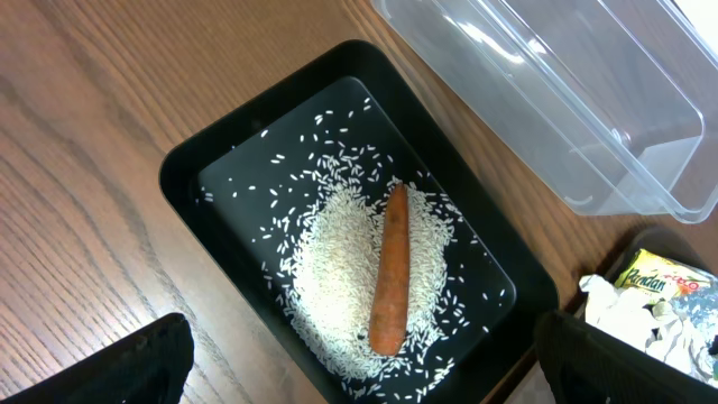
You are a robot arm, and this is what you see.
- Which vertical way does the arm shift, in its camera's picture, to aim straight at the black tray near 350,76?
- Up
- From the jaws, how far left or right is the black tray near 350,76 in centimetres?
- 0.9cm left
- How far is the carrot near 387,324 from the end of the gripper fingers in centimetres?
- 17.6cm
